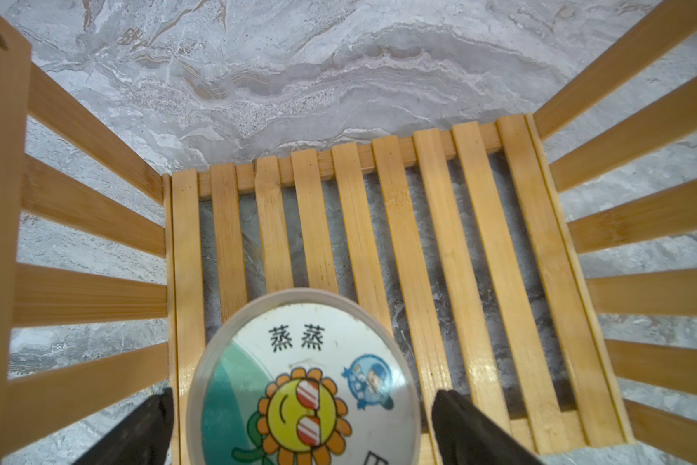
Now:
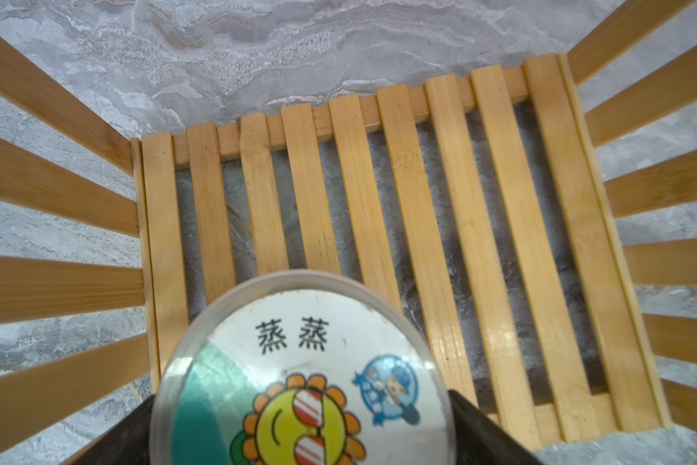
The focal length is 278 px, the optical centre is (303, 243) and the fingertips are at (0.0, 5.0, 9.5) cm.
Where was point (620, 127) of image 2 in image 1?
[582, 175]
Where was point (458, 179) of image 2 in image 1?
[441, 216]
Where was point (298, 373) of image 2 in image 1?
[300, 367]
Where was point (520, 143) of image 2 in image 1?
[494, 188]
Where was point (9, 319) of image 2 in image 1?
[57, 323]
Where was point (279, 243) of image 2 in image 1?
[286, 266]
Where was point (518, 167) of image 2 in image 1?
[493, 208]
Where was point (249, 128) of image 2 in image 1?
[263, 168]
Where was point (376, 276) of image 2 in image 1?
[369, 298]
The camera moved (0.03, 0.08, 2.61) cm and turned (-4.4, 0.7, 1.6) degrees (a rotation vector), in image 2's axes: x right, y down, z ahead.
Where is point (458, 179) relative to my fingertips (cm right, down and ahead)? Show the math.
Match in image 1: (441, 216)
Lens distortion: small
Without the rotation = (441, 216) rotated by (4.4, -0.7, -1.6) degrees = (437, 191)
Parallax in x = 437 - 458 = -21 px
Pixels from centre = 437 - 303 = 134 px
Depth = (focal length · move right - pixels from centre · move ahead) / parallax = (278 · 0.03 - 134 · 2.61) / (-21) = (8.34 - 349.74) / (-21) = -341.4 / (-21) = 16.3 cm
Right of the camera ≈ 9.1 cm
Down from the camera ≈ -3.6 cm
From the fingertips = (right, down, depth) - fingertips = (9.1, -3.6, 16.3) - (0.0, 5.0, 9.5) = (9.1, -8.6, 6.8) cm
Is that point where the fingertips would close? no
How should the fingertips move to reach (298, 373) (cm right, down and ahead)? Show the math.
Match in image 1: (300, 367)
Lens distortion: small
Without the rotation = (300, 367) rotated by (4.4, -0.7, -1.6) degrees = (300, 342)
Parallax in y = 342 - 373 = -31 px
Pixels from centre = 342 - 243 = 99 px
Depth = (focal length · move down - pixels from centre · move ahead) / parallax = (278 · 0.08 - 99 · 2.61) / (-31) = (22.24 - 258.39) / (-31) = -236.15 / (-31) = 7.6 cm
Right of the camera ≈ -0.1 cm
Down from the camera ≈ 3.3 cm
From the fingertips = (right, down, depth) - fingertips = (-0.1, 3.3, 7.6) - (0.0, 5.0, 9.5) = (-0.1, -1.7, -1.9) cm
Is that point where the fingertips would close? no
